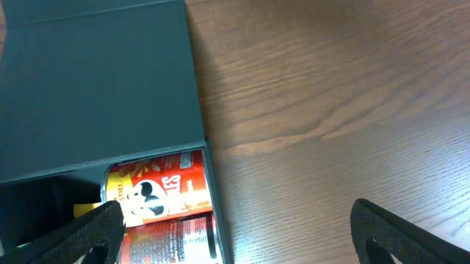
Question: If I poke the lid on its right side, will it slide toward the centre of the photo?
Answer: no

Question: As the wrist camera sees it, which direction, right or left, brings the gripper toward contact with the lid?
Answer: left

